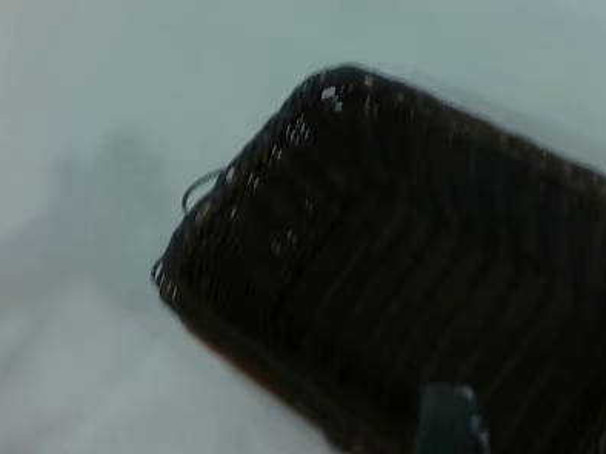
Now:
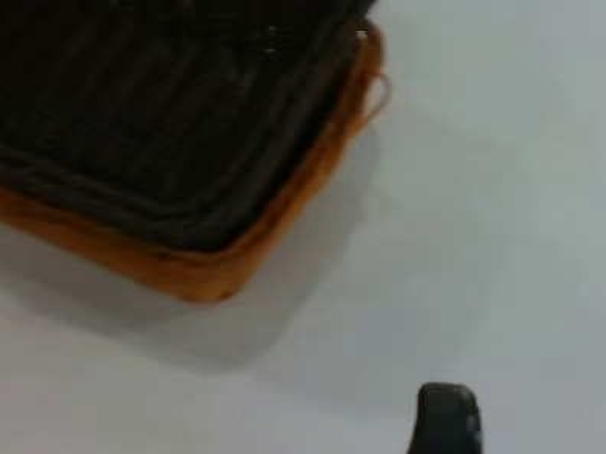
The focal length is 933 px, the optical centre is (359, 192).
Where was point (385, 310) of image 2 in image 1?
out of view
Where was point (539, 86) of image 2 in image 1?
out of view
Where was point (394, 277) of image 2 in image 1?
out of view
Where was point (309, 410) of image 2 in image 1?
out of view
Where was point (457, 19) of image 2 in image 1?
out of view
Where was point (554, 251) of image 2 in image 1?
out of view
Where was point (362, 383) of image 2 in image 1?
out of view
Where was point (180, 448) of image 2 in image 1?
out of view
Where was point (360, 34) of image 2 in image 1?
out of view
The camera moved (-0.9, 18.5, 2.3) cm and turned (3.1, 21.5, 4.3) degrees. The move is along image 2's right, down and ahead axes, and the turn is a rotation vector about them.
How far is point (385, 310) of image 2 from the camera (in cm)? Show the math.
Same point in image 1: out of view, so can't triangulate
Depth: about 50.9 cm
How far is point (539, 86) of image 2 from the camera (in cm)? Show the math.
Same point in image 1: out of view, so can't triangulate
Depth: about 59.6 cm
